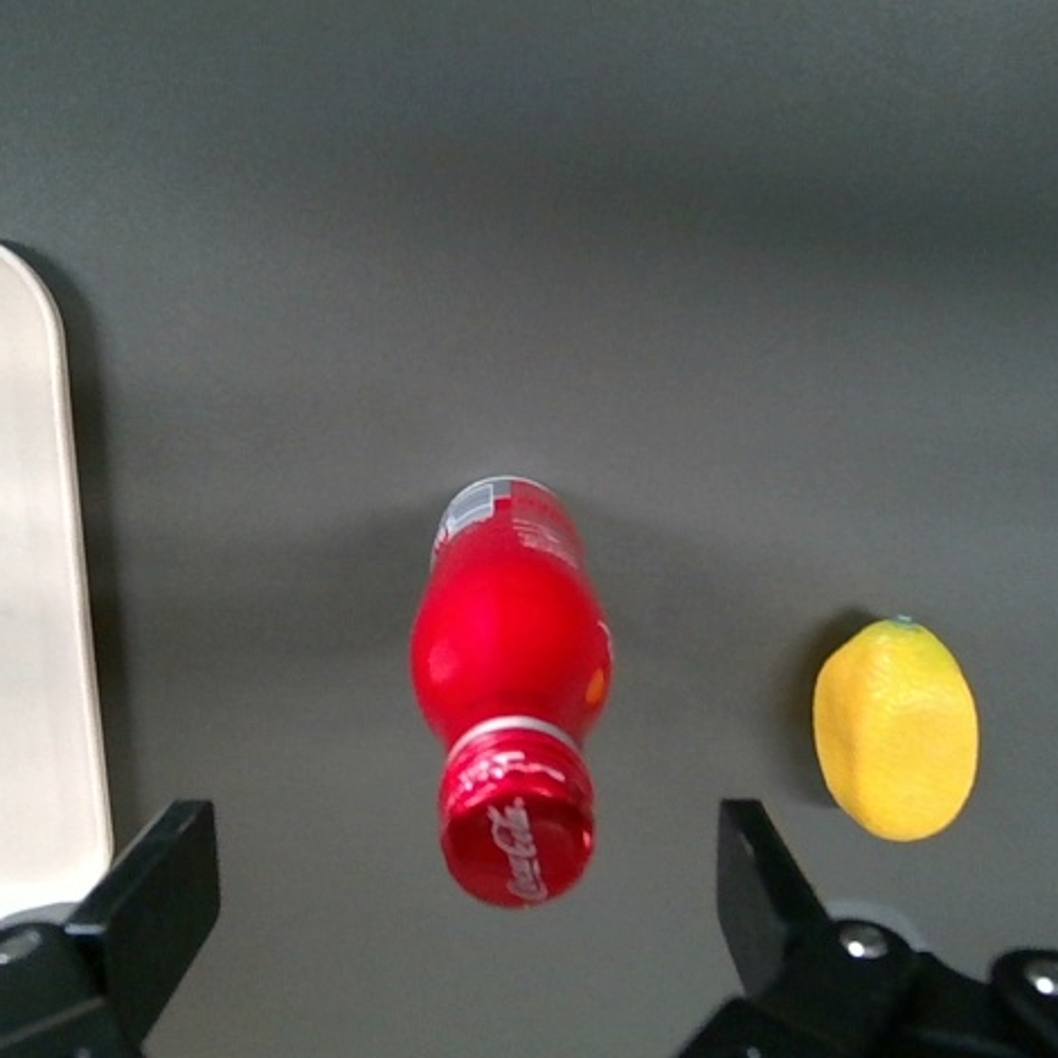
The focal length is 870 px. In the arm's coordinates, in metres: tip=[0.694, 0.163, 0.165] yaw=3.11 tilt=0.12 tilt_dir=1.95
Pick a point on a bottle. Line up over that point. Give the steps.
Bottle: pixel (509, 635)
Spot straight below the gripper: (457, 811)
Error right in the picture ≈ 0.011 m
Error up in the picture ≈ 0.019 m
Picture right, in the arm's axes = (cos(yaw), sin(yaw)) = (cos(3.11), sin(3.11)) = (-1.000, 0.032)
Picture up, in the arm's axes = (-sin(yaw), cos(yaw)) = (-0.032, -1.000)
Move = error right × picture right + error up × picture up = 0.011 × (-1.000, 0.032) + 0.019 × (-0.032, -1.000) = (-0.012, -0.019) m
Target = tip + move = (0.694, 0.163) + (-0.012, -0.019) = (0.682, 0.144) m
Distance to move = √((-0.012)² + (-0.019)²) = 0.022 m
Lined up to begin with (within 0.02 m)? 0.022 ≥ 0.02, so no
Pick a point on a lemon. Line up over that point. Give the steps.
Lemon: pixel (894, 714)
Spot straight below the gripper: (457, 811)
Error right in the picture ≈ 0.149 m
Error up in the picture ≈ -0.053 m, ignoring height (the point only appears above the landing spot because of the viewpoint)
Picture right, in the arm's axes = (cos(yaw), sin(yaw)) = (cos(3.11), sin(3.11)) = (-1.000, 0.032)
Picture up, in the arm's axes = (-sin(yaw), cos(yaw)) = (-0.032, -1.000)
Move = error right × picture right + error up × picture up = 0.149 × (-1.000, 0.032) + (-0.053) × (-0.032, -1.000) = (-0.147, 0.058) m
Target = tip + move = (0.694, 0.163) + (-0.147, 0.058) = (0.547, 0.221) m
Distance to move = √((-0.147)² + 0.058²) = 0.158 m
Lined up to begin with (within 0.02 m)? 0.158 ≥ 0.02, so no
